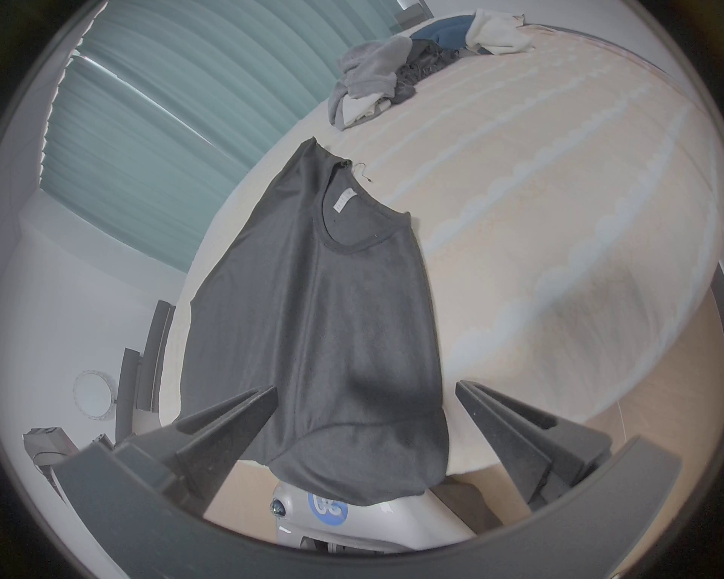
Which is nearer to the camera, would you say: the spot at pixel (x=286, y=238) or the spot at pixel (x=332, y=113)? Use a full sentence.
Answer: Of the spot at pixel (x=332, y=113) and the spot at pixel (x=286, y=238), the one nearer the lens is the spot at pixel (x=286, y=238).
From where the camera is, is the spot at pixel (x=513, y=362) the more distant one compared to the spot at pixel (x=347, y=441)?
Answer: No
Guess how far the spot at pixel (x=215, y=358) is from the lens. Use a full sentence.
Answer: Along the camera's viewing axis, the spot at pixel (x=215, y=358) is 26.6 cm out.
